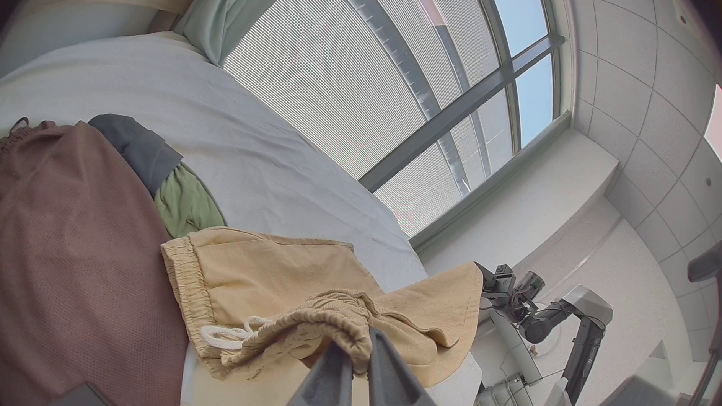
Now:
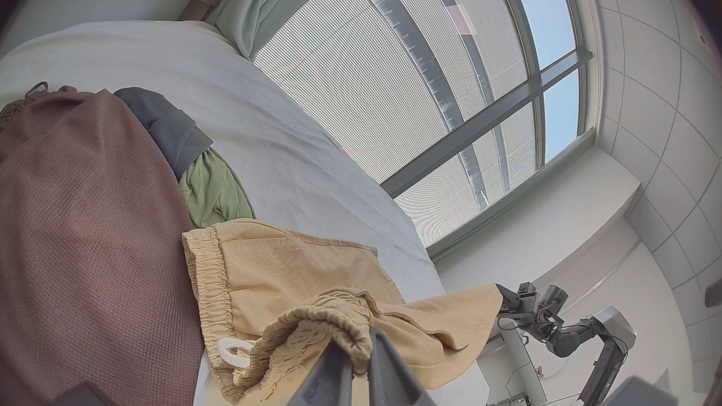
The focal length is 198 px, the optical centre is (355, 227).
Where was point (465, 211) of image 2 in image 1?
[447, 199]
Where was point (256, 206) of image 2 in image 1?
[227, 213]
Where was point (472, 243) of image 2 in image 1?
[454, 231]
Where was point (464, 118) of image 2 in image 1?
[441, 106]
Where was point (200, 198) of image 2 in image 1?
[174, 211]
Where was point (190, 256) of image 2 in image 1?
[169, 264]
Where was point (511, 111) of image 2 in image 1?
[486, 98]
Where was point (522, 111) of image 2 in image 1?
[497, 97]
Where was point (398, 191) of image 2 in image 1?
[379, 183]
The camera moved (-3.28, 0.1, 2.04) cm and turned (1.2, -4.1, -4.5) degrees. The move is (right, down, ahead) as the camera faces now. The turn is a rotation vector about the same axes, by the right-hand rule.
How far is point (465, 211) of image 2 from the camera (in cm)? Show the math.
In image 1: (447, 199)
Lens distortion: too large to triangulate
Estimated depth ≈ 194.5 cm
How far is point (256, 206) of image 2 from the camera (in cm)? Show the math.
In image 1: (227, 213)
Lens distortion: too large to triangulate
Estimated depth ≈ 29.4 cm
